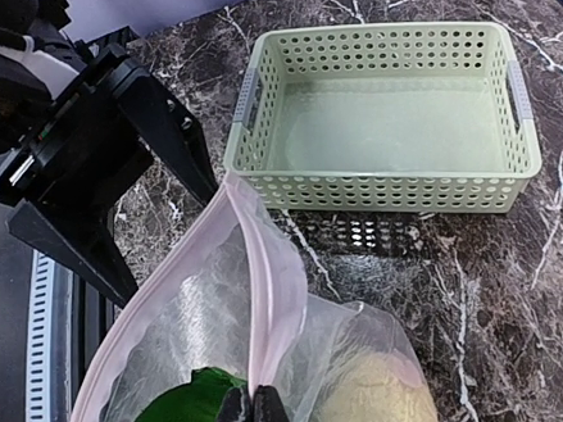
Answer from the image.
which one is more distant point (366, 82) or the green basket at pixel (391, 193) Point (366, 82), it's more distant.
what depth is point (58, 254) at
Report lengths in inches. About 7.2in from the camera.
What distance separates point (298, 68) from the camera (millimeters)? The depth is 533mm.
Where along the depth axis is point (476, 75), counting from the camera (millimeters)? I'd say 489mm.
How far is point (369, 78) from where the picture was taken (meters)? Estimated at 0.528m.
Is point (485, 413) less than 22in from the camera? Yes.
